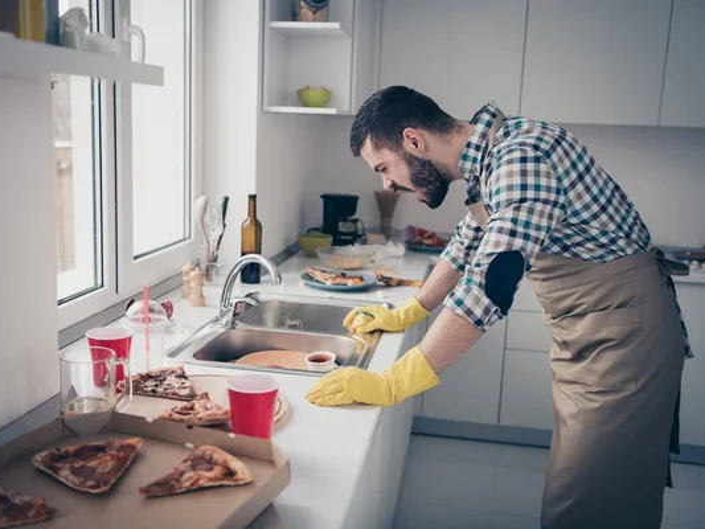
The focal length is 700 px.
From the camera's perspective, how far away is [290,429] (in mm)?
1337

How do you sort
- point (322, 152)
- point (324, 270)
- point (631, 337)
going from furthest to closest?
point (322, 152), point (324, 270), point (631, 337)

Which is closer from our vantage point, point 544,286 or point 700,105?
point 544,286

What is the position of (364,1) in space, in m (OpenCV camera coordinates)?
(0.05, -1.10, 2.93)

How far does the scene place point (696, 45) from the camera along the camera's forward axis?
3000 millimetres

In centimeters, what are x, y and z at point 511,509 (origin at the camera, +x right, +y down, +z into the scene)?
(60, 93, 267)

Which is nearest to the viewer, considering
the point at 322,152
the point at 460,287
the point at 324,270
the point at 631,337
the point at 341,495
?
the point at 341,495

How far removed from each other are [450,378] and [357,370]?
5.86 feet

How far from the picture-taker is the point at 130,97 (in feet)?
6.46

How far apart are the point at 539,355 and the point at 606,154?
1.07 meters

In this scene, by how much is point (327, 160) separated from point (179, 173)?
4.21 ft

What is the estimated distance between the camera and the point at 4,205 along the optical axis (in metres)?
1.11

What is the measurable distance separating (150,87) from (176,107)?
6.8 inches

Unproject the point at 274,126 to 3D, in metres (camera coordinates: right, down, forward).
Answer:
(-0.31, -0.55, 2.78)

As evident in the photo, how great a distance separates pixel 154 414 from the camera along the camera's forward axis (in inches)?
52.3

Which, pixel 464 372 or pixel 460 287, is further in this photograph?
pixel 464 372

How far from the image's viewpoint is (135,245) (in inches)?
89.0

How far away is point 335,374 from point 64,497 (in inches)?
24.7

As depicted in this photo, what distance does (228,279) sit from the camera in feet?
6.33

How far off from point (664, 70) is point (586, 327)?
173 cm

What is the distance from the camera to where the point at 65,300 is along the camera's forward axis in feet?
5.70

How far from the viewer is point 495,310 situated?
1.45m

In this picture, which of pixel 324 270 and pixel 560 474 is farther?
pixel 324 270
